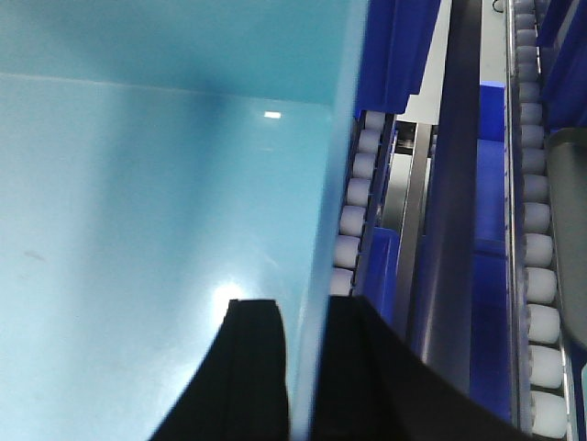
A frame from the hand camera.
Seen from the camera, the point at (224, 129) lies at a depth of 22.2 centimetres.
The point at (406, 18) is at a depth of 39.6 centimetres.
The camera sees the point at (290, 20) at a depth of 21.5 centimetres.
